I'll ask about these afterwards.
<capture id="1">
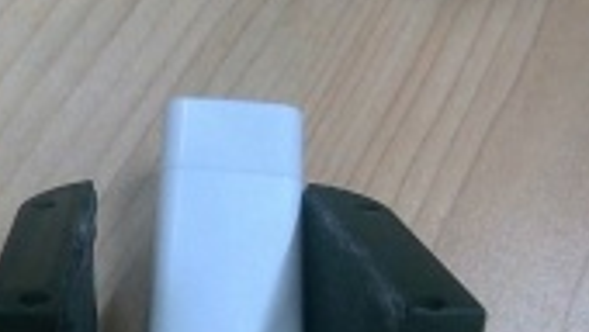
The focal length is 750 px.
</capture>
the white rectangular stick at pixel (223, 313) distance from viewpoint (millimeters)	81
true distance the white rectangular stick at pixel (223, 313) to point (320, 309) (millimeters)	11
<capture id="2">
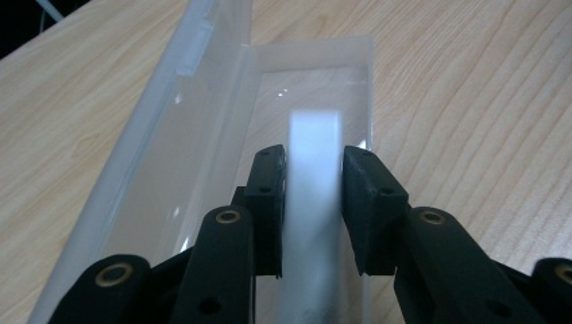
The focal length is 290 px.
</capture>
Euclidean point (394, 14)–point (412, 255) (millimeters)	180
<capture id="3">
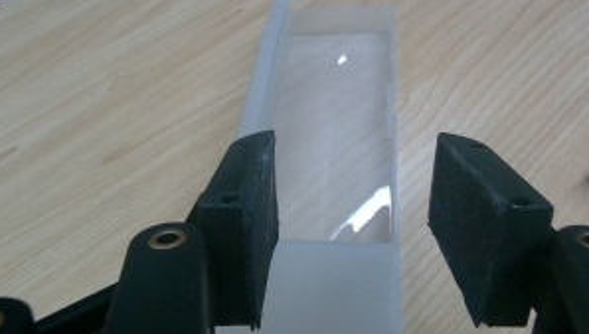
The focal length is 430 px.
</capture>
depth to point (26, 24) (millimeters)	357
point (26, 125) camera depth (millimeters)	281
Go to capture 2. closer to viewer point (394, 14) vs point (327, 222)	point (327, 222)
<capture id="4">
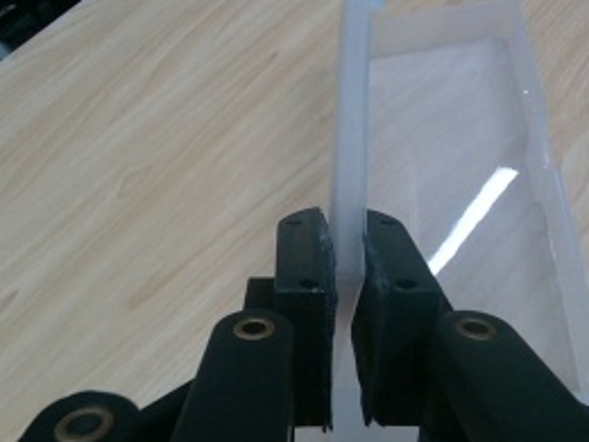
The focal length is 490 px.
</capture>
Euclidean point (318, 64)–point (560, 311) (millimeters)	163
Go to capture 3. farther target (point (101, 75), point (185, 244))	point (101, 75)
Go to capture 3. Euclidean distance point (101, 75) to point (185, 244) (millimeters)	266
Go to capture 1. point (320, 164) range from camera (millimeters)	128
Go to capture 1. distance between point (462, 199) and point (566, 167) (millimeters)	19
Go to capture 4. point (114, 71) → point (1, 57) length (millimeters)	1535
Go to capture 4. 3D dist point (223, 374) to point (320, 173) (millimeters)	158
